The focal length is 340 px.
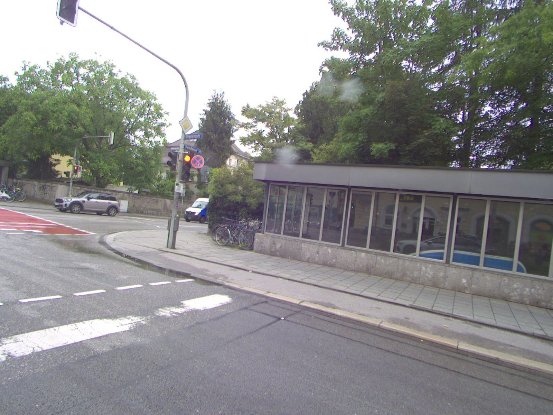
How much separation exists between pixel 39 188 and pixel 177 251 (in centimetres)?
2505

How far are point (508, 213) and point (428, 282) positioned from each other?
194 inches

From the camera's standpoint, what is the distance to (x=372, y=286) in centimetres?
830

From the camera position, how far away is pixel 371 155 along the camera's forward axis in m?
13.7

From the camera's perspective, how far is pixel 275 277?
27.4 ft

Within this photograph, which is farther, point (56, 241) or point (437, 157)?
point (437, 157)

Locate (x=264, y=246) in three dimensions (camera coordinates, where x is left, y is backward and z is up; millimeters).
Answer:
(433, -11745, -1281)

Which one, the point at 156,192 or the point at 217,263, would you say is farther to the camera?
the point at 156,192

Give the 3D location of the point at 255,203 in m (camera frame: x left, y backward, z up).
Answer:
(1.03, -16.60, 0.18)

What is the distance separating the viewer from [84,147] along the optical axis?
30995 mm

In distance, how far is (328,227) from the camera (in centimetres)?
1491

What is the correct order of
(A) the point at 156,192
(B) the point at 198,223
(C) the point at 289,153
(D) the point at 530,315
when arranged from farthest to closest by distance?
1. (A) the point at 156,192
2. (B) the point at 198,223
3. (C) the point at 289,153
4. (D) the point at 530,315

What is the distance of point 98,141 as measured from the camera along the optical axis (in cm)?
2964

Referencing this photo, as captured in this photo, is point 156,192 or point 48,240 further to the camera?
point 156,192

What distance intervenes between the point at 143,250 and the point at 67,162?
116 ft

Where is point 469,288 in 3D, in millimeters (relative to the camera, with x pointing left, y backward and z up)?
(-4896, -8822, -1974)

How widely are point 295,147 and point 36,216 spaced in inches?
567

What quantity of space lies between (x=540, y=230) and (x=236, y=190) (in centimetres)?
1227

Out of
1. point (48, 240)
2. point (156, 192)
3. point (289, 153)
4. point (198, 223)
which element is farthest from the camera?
point (156, 192)

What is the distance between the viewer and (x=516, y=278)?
838 centimetres

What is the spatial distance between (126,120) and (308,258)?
87.8 feet

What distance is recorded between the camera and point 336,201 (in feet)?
48.6

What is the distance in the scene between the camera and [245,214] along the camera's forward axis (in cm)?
1734
